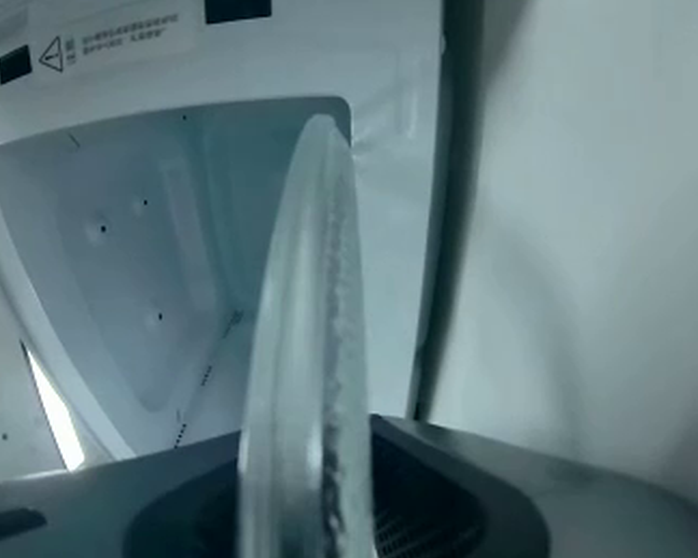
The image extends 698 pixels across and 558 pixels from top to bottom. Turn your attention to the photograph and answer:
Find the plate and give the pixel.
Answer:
(302, 431)

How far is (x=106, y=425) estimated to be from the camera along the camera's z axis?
0.20 metres

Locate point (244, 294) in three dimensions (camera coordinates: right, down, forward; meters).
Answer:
(-0.150, 0.022, 0.453)

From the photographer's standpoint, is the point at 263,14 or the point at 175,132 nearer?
the point at 263,14

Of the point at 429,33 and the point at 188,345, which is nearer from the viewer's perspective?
the point at 429,33

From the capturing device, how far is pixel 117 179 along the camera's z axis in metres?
0.23

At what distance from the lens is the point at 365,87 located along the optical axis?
9.5 cm

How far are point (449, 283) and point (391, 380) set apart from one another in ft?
0.19

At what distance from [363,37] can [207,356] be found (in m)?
0.38

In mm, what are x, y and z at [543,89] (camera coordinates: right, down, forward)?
(52, -50, 71)

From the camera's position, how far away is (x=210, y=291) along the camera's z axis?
0.40m

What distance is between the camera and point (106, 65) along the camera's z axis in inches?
3.40

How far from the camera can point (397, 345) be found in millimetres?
150

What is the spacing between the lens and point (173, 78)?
91mm

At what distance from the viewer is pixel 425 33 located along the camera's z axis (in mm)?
87

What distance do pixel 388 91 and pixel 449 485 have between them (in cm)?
11.4

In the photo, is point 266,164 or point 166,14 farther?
point 266,164

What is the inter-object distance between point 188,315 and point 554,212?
14.82 inches
